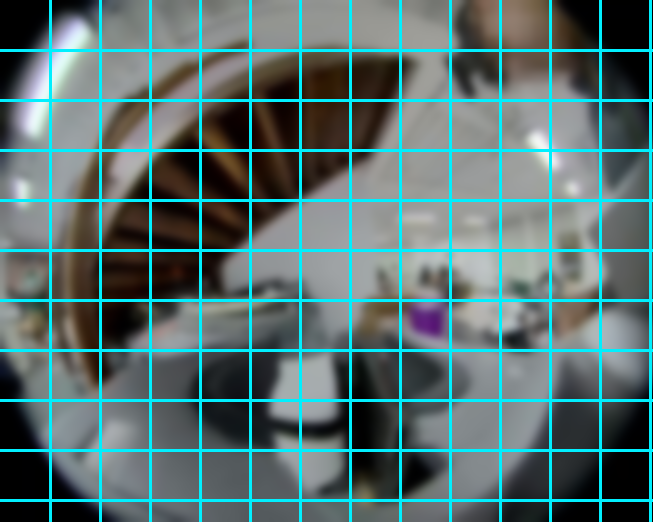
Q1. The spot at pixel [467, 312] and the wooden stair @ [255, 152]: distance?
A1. 4.23 m

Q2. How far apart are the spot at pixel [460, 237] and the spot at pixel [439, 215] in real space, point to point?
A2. 2.06 m

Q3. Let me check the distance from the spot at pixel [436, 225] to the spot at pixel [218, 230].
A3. 5.97 m

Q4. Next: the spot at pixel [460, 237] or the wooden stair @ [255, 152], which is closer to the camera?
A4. the wooden stair @ [255, 152]

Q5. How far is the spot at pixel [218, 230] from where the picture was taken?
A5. 1.21 m

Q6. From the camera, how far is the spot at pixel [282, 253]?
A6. 1.56 m

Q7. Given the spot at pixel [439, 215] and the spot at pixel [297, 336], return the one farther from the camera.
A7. the spot at pixel [439, 215]

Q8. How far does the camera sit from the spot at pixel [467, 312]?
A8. 2.53 m

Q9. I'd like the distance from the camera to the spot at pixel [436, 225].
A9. 4.71 m

